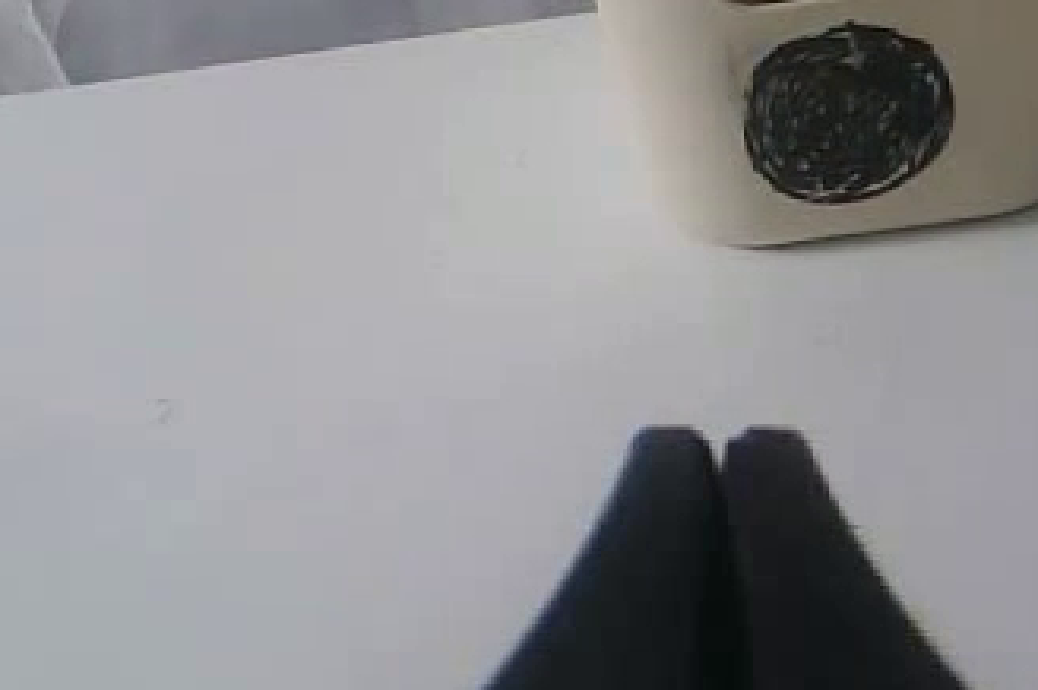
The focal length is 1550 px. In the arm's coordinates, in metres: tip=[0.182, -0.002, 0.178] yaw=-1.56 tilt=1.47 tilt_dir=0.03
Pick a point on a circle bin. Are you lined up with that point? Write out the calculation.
Circle bin: at (824, 115)
Going straight down, the gripper lands: below the picture
Offset right in the picture ≈ 0.019 m
Offset up in the picture ≈ 0.347 m
Picture right, in the arm's axes = (cos(yaw), sin(yaw)) = (cos(-1.56), sin(-1.56)) = (0.011, -1.000)
Picture up, in the arm's axes = (-sin(yaw), cos(yaw)) = (1.000, 0.011)
Move = offset right × picture right + offset up × picture up = 0.019 × (0.011, -1.000) + 0.347 × (1.000, 0.011) = (0.347, -0.015) m
Target = tip + move = (0.182, -0.002) + (0.347, -0.015) = (0.529, -0.017) m
Distance to move = √(0.347² + (-0.015)²) = 0.347 m
Lined up (within 0.02 m)? 0.347 ≥ 0.02, so no
